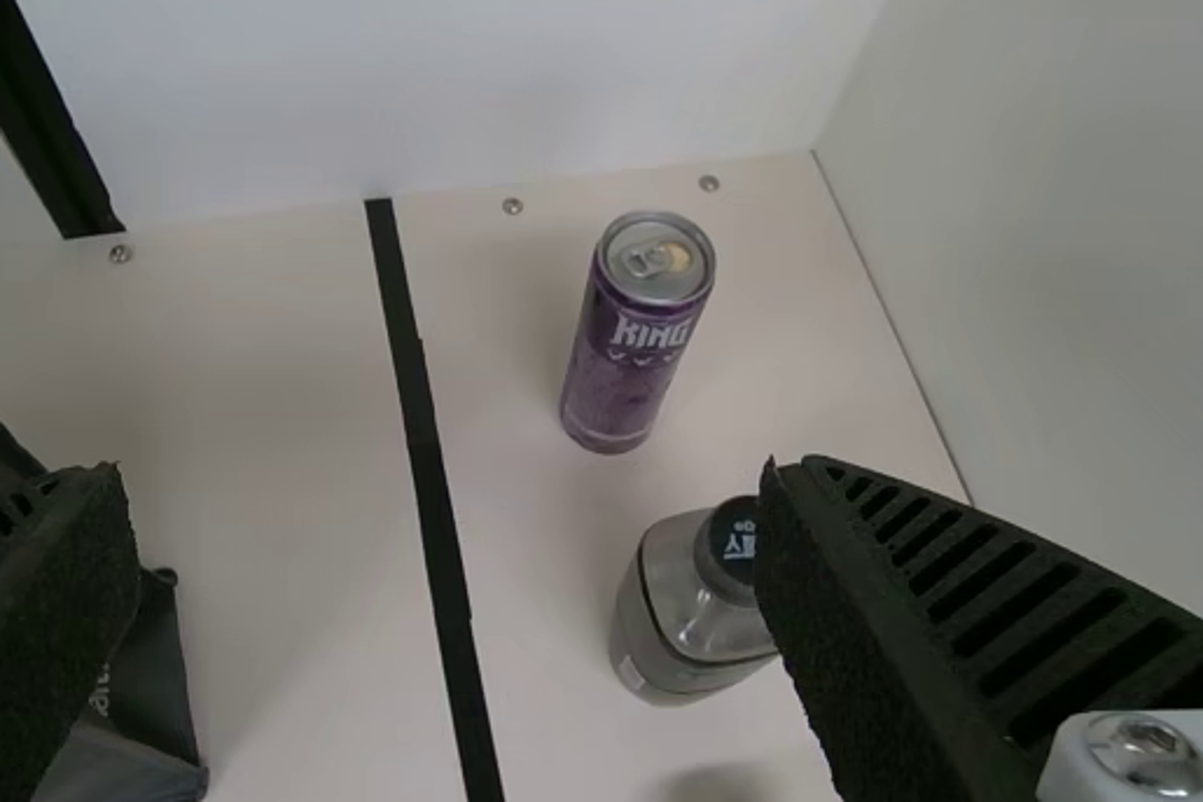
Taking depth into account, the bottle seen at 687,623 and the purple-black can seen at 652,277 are 15.3 centimeters apart.
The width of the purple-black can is 5.0 centimeters.
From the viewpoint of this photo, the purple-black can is 41.2 centimeters away.
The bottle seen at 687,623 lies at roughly 36.4 centimeters from the camera.
